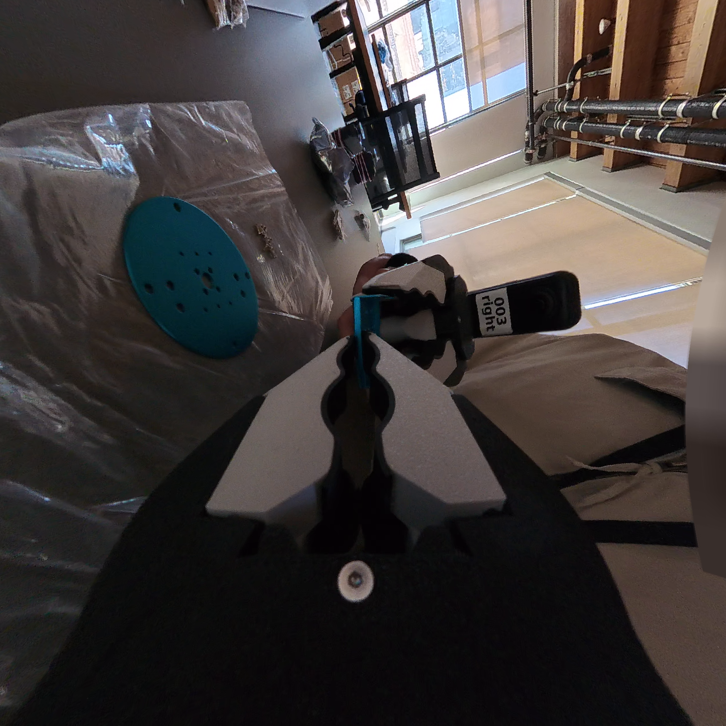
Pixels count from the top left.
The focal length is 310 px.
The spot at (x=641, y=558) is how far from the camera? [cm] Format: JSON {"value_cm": 24.4}
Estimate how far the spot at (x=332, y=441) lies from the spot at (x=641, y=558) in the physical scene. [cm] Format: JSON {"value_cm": 31.1}
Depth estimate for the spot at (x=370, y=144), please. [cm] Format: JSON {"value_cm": 204.9}
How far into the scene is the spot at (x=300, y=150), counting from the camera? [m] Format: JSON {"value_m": 0.338}
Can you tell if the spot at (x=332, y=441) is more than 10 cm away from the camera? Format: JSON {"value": false}
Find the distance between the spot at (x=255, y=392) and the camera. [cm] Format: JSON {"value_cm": 17.8}
